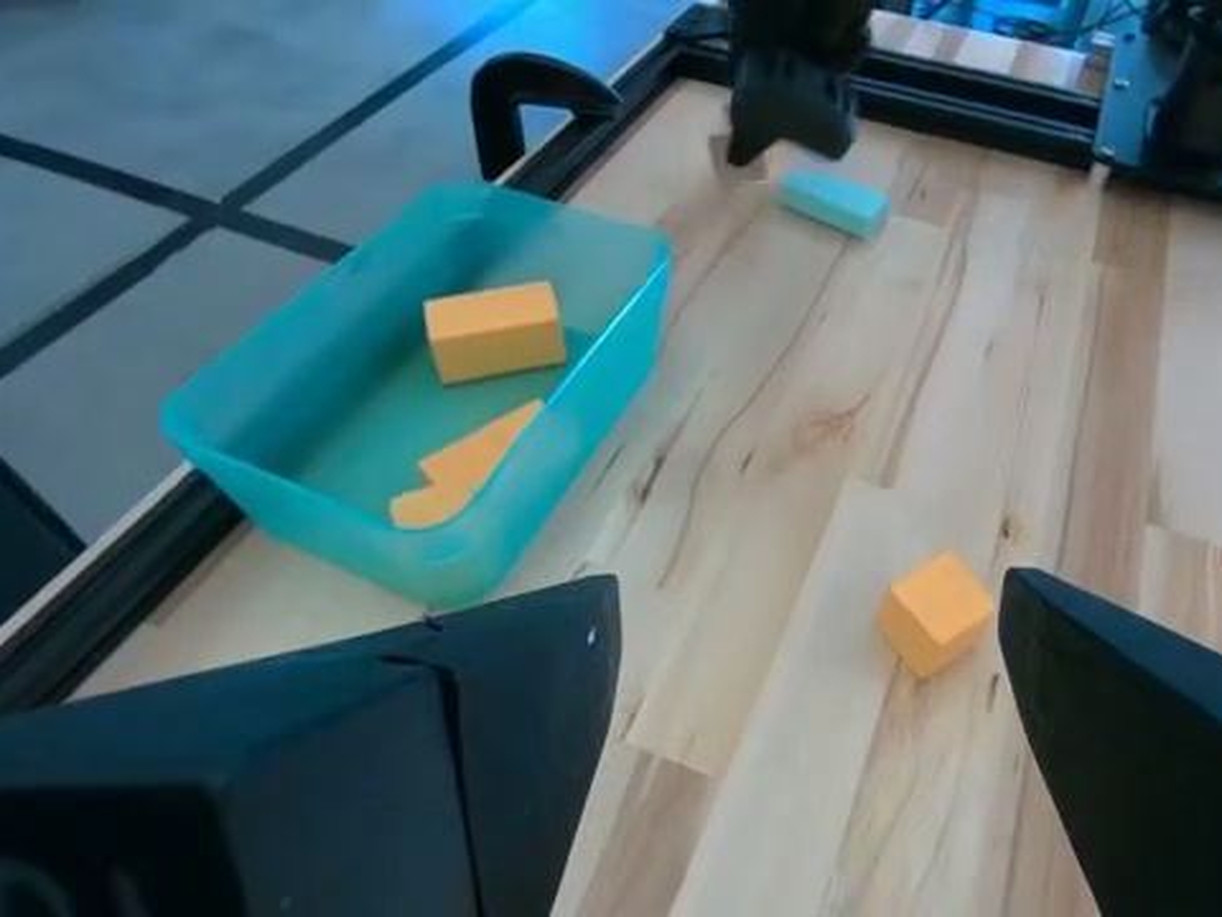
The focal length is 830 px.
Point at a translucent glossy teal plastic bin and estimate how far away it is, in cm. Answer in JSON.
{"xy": [296, 436], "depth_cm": 35.0}
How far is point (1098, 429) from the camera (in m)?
0.403
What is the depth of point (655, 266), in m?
0.377
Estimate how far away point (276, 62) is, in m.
2.325
